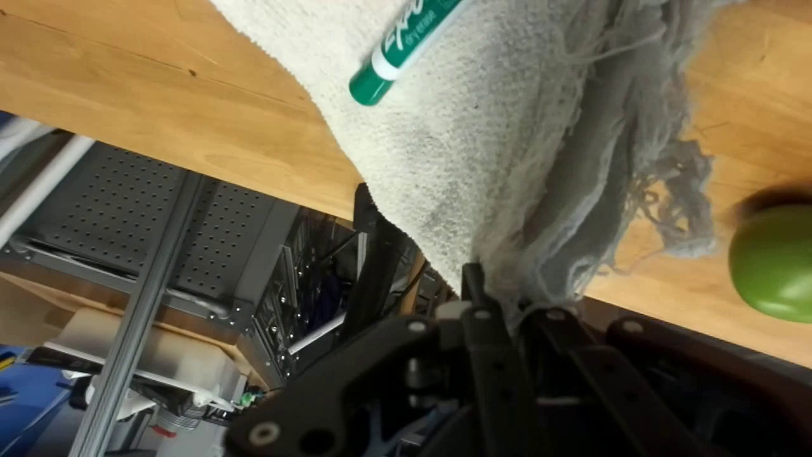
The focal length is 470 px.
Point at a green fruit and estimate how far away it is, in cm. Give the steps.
Position in the image: (774, 260)
Endpoints: (770, 208), (770, 315)
Apparent size = 315 - 208 = 107 px
Actual size: about 6.0 cm
Depth = focal length * actual size / apparent size = 470 * 6.0 / 107 = 26.4 cm
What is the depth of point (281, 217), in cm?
113.3
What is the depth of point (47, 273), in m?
0.96
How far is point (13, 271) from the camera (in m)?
0.95
